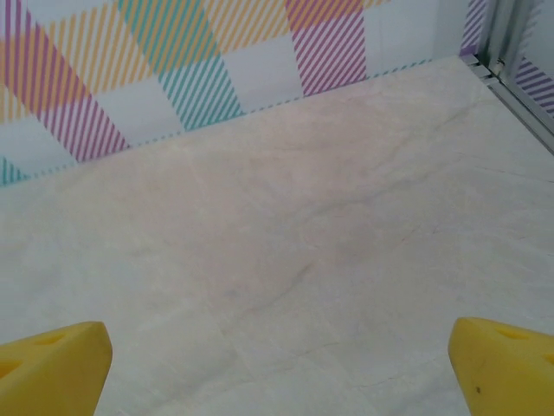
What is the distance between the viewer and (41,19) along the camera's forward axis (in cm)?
36.2

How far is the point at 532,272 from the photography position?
10.04 inches

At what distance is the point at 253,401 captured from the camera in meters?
0.249

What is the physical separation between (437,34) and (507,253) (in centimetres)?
30.5

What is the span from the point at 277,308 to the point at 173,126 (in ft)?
1.035

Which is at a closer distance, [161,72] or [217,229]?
[217,229]

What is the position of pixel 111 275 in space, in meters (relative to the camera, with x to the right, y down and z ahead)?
(-0.168, 0.069, 0.352)

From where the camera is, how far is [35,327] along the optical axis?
1.105ft

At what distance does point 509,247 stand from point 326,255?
14.6cm

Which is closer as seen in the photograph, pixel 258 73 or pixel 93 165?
pixel 258 73

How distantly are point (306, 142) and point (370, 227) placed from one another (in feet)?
0.452

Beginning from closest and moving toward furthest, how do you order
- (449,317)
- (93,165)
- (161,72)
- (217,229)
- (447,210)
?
(449,317), (447,210), (217,229), (161,72), (93,165)

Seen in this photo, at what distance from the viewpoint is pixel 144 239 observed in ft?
1.215

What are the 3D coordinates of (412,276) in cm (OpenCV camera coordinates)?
(11.3, 5.5, 27.5)

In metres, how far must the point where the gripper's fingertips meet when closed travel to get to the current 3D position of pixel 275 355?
0.189

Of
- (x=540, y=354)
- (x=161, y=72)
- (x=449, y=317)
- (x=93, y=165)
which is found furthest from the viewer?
(x=93, y=165)

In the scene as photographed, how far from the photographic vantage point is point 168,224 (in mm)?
376

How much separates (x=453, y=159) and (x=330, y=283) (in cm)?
17.8

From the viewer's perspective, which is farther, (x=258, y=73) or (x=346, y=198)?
(x=258, y=73)

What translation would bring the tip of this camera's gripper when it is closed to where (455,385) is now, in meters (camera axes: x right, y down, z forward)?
(0.121, 0.083, 0.133)

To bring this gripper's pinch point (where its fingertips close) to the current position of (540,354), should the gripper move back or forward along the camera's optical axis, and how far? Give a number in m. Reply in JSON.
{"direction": "back", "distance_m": 0.024}

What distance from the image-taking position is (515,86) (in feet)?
1.355

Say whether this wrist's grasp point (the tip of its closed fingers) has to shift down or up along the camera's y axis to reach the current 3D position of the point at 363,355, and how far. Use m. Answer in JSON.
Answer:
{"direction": "down", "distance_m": 0.073}

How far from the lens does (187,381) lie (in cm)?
26.9

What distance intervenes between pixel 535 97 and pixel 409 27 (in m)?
0.170

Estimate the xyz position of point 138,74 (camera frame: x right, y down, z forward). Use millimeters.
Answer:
(-168, -167, 420)

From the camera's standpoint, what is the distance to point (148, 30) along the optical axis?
1.258 feet
